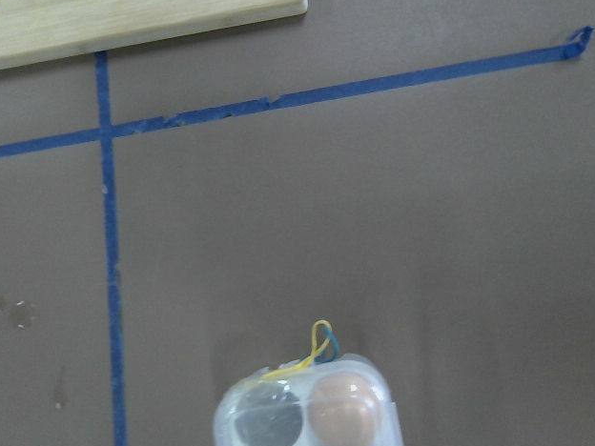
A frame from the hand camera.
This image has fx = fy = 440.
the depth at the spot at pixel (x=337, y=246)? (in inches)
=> Approx. 12.1 inches
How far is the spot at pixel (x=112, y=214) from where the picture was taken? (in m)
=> Approx. 0.334 metres
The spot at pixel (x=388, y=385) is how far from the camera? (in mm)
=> Approx. 293 millimetres
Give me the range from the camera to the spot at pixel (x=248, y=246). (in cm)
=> Approx. 31.6 centimetres
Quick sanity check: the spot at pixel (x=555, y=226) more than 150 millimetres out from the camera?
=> Yes
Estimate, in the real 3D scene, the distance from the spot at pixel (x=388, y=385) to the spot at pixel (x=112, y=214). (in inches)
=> Approx. 9.2 inches
